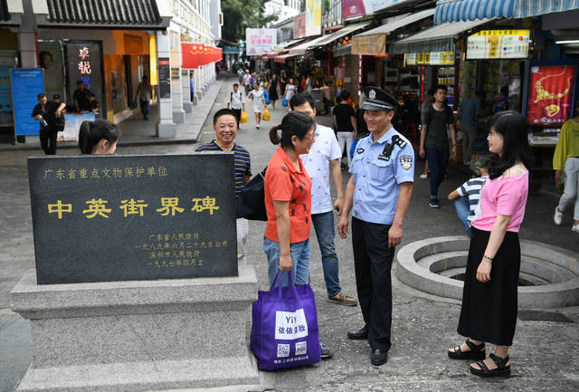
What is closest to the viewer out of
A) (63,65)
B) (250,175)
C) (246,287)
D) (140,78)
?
(246,287)

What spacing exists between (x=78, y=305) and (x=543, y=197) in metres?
8.27

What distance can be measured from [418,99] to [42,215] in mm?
15313

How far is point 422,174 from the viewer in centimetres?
1227

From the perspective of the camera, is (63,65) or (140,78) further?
(140,78)

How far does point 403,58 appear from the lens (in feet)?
60.5

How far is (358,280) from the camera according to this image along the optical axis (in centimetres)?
472

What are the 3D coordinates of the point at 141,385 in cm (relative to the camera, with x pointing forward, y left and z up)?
(396, 97, -124)

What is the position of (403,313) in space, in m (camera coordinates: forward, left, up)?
(5.38, -1.01, -1.05)

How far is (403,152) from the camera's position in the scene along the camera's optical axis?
4.31 meters

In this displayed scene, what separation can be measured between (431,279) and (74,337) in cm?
332

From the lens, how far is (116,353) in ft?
13.2

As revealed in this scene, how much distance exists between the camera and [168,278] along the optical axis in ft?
13.3

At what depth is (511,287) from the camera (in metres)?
4.10

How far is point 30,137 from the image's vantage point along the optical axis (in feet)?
55.3

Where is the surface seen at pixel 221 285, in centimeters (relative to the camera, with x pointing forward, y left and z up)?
(401, 45, -59)

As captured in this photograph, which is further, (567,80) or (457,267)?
(567,80)

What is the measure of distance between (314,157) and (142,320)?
210 centimetres

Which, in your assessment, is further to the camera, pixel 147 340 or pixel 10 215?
pixel 10 215

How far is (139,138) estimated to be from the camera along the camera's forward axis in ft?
59.5

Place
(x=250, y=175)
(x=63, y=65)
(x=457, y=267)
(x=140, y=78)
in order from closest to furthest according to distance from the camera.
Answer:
(x=250, y=175) < (x=457, y=267) < (x=63, y=65) < (x=140, y=78)

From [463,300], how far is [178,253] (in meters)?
2.09

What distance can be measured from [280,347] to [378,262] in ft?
3.10
